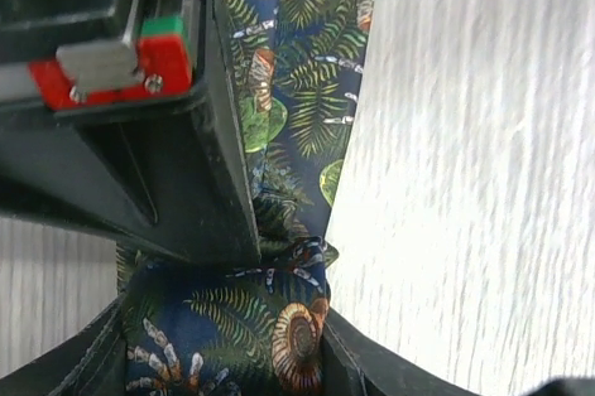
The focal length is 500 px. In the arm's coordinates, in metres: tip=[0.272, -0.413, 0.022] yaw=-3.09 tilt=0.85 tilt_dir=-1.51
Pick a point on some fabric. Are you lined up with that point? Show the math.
Fabric: pixel (210, 332)
Going straight down, the gripper lands at: (223, 306)
Error right in the picture: about -0.002 m
Error up in the picture: about 0.001 m
Picture right, in the arm's axes = (cos(yaw), sin(yaw)) = (cos(-3.09), sin(-3.09)) = (-0.999, -0.052)
Picture up, in the arm's axes = (-sin(yaw), cos(yaw)) = (0.052, -0.999)
Move = error right * picture right + error up * picture up = -0.002 * (-0.999, -0.052) + 0.001 * (0.052, -0.999) = (0.002, -0.001) m
New position = tip + move = (0.272, -0.413) + (0.002, -0.001) = (0.274, -0.414) m
Length of the move = sqrt(0.002^2 + (-0.001)^2) = 0.002 m
Lined up (within 0.02 m)? 0.002 < 0.02, so yes
